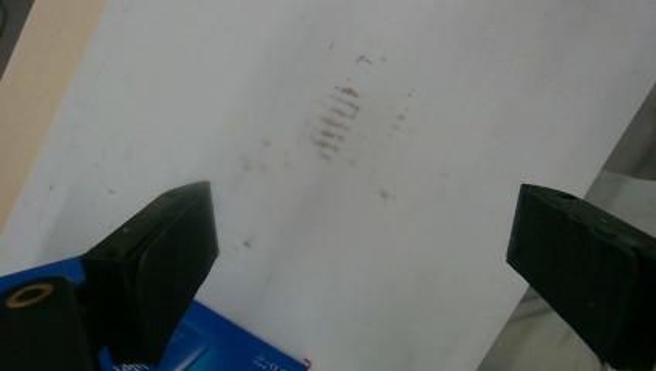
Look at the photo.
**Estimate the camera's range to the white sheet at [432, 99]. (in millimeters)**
316 millimeters

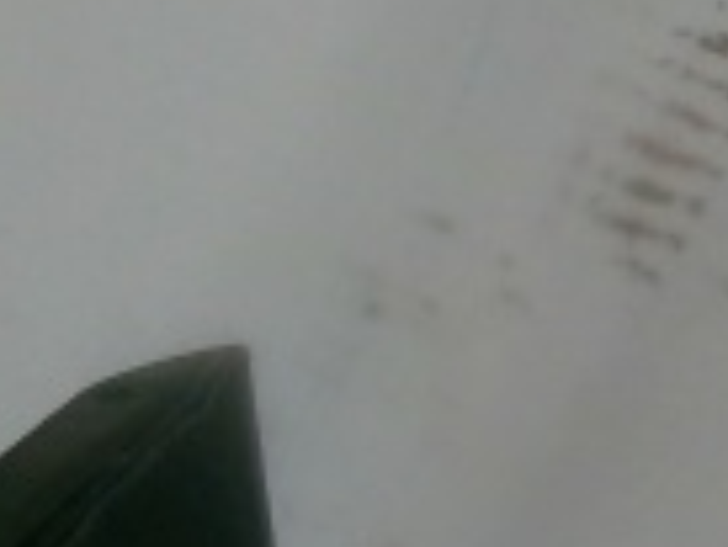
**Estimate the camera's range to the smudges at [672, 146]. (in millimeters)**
317 millimeters

